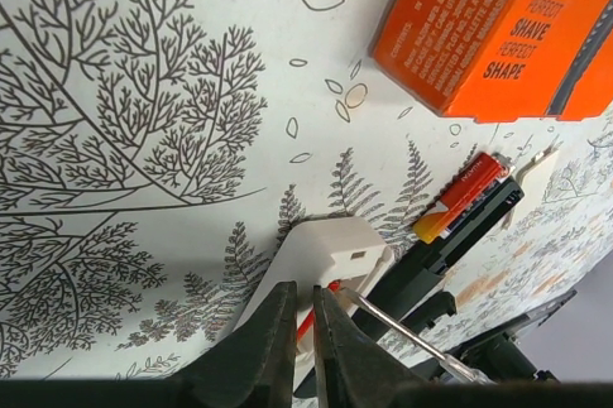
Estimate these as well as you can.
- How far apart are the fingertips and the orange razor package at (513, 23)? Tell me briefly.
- It's 90 mm.
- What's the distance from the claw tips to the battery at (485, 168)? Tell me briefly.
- It measures 97 mm.
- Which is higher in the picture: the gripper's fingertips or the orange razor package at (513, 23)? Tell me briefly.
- The orange razor package at (513, 23) is higher in the picture.
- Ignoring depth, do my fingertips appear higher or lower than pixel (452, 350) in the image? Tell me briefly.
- The fingertips are higher in the image.
